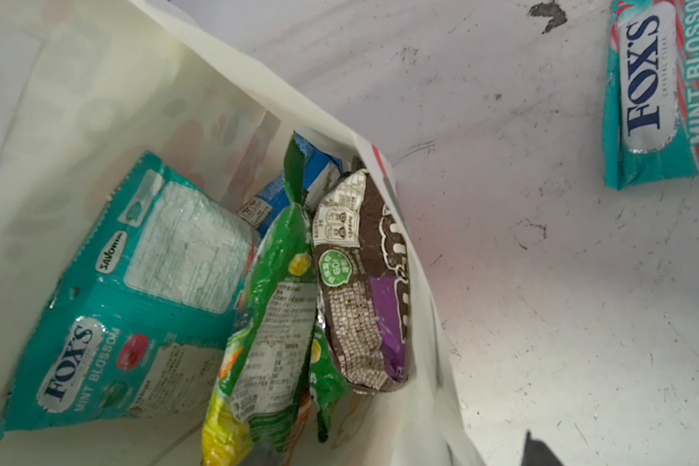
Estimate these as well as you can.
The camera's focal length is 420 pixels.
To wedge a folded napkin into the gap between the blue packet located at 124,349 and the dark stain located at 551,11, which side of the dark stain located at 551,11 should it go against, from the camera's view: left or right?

left

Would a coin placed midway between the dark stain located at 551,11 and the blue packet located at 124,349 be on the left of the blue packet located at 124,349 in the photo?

no

